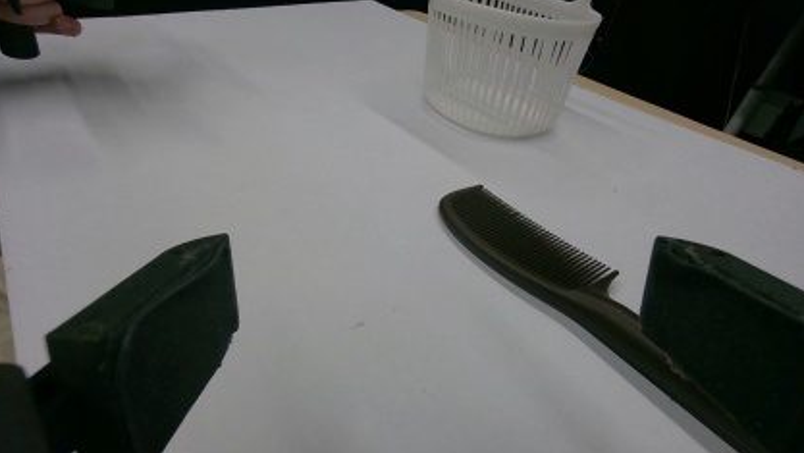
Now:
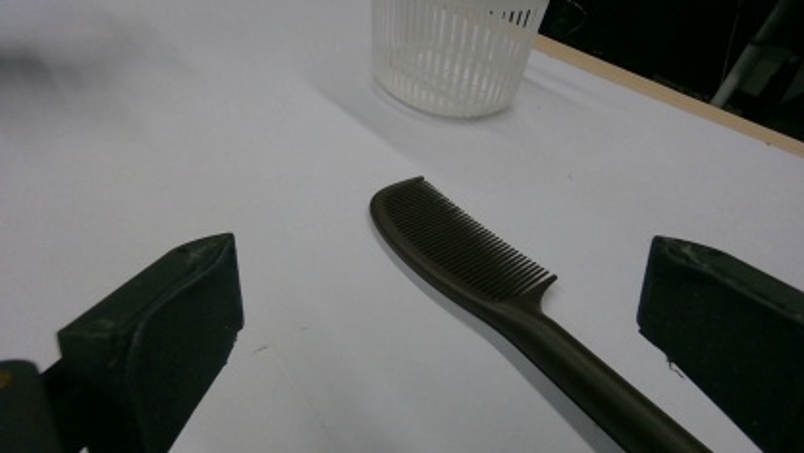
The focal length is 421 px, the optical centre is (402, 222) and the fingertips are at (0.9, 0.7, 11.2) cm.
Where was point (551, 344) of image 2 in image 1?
[625, 325]
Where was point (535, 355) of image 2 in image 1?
[609, 336]
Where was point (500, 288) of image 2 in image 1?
[569, 279]
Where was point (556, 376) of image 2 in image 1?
[631, 355]
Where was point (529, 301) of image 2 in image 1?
[598, 290]
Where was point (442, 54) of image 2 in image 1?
[486, 82]
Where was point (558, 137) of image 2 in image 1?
[598, 156]
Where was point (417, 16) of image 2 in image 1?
[464, 50]
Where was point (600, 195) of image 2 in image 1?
[644, 205]
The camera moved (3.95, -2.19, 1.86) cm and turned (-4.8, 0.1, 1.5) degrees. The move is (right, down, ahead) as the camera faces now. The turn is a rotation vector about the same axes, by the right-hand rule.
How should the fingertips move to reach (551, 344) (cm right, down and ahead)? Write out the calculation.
Same point in image 1: (625, 325)
Lens distortion: small
With the camera's turn undone = (625, 325) rotated by (4.8, -0.1, -1.5) degrees = (623, 282)
Shift in x = 623 - 551 = 72 px
Pixels from centre = 623 - 402 = 221 px
Depth = (focal length * move right - pixels from centre * move ahead) / shift = (421 * 3.95 - 221 * 1.86) / 72 = (1662.95 - 411.06) / 72 = 1251.89 / 72 = 17.4 cm
Right of the camera = (x - centre x) * depth / focal length = (551 - 402) * 17.4 / 421 = 6.2 cm
Down from the camera = (y - centre y) * depth / focal length = (344 - 222) * 17.4 / 421 = 5.0 cm
From the fingertips = (right, down, depth) - fingertips = (6.2, 5.0, 17.4) - (0.9, 0.7, 11.2) = (5.3, 4.3, 6.2) cm
Between the fingers? no
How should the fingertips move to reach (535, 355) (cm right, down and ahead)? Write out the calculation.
Same point in image 1: (609, 336)
Lens distortion: small
With the camera's turn undone = (609, 336) rotated by (4.8, -0.1, -1.5) degrees = (607, 294)
Shift in x = 607 - 535 = 72 px
Pixels from centre = 607 - 402 = 205 px
Depth = (focal length * move right - pixels from centre * move ahead) / shift = (421 * 3.95 - 205 * 1.86) / 72 = (1662.95 - 381.3) / 72 = 1281.65 / 72 = 17.8 cm
Right of the camera = (x - centre x) * depth / focal length = (535 - 402) * 17.8 / 421 = 5.6 cm
Down from the camera = (y - centre y) * depth / focal length = (355 - 222) * 17.8 / 421 = 5.6 cm
From the fingertips = (right, down, depth) - fingertips = (5.6, 5.6, 17.8) - (0.9, 0.7, 11.2) = (4.7, 4.9, 6.6) cm
Between the fingers? no
